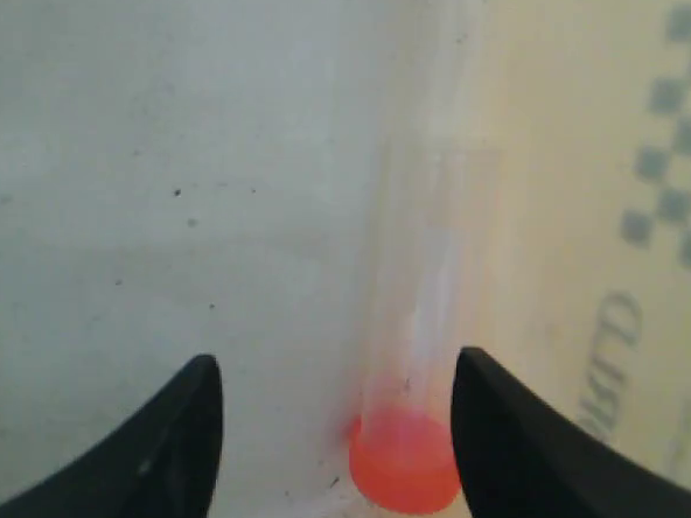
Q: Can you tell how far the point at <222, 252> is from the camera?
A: 0.149 meters.
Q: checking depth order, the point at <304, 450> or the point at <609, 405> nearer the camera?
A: The point at <609, 405>.
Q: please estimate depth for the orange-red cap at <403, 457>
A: 0.171 meters.
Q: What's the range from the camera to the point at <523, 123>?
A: 0.142 meters.
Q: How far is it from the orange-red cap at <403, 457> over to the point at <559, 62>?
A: 0.114 meters.
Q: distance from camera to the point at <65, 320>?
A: 0.142 meters.
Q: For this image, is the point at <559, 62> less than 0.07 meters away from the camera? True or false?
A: False.
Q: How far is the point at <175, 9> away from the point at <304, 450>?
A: 0.129 meters.
